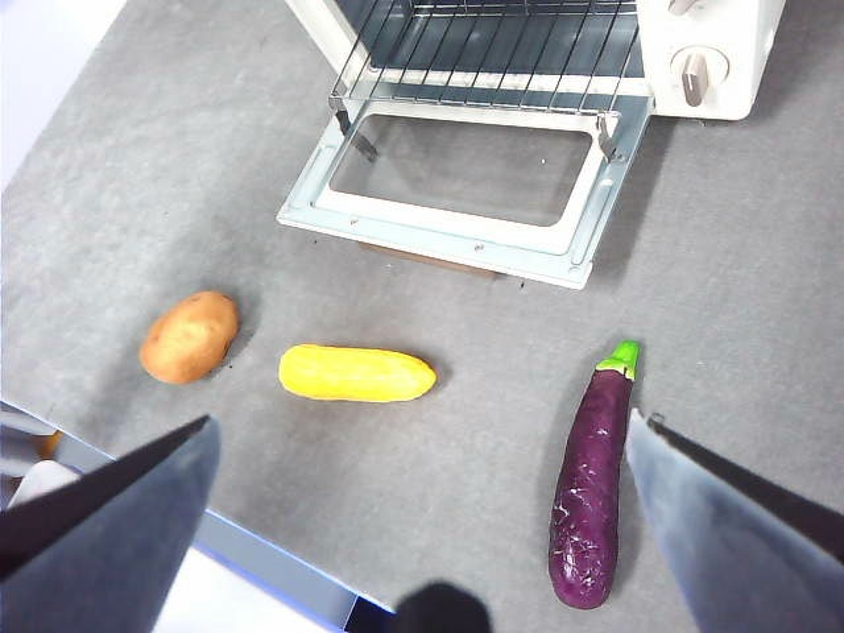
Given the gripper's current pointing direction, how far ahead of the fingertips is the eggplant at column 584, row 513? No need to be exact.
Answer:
18 cm.
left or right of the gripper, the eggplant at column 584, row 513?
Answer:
Right.
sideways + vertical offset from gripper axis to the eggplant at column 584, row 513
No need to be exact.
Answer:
Right: 9 cm, then down: 16 cm.
